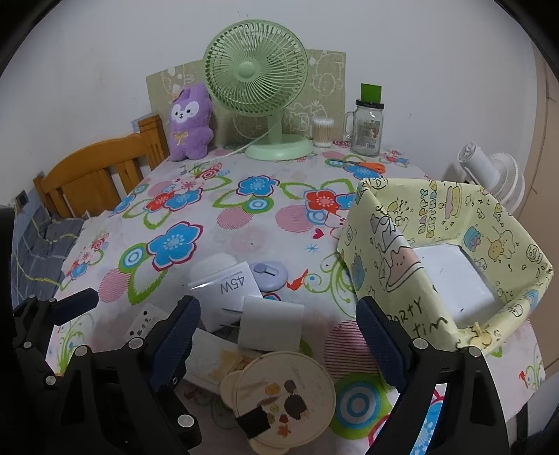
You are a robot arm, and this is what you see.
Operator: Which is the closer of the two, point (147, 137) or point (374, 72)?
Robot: point (374, 72)
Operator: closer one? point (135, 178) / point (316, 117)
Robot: point (316, 117)
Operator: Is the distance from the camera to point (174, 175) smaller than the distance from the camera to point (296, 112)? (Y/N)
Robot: Y
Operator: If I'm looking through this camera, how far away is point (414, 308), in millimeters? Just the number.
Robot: 97
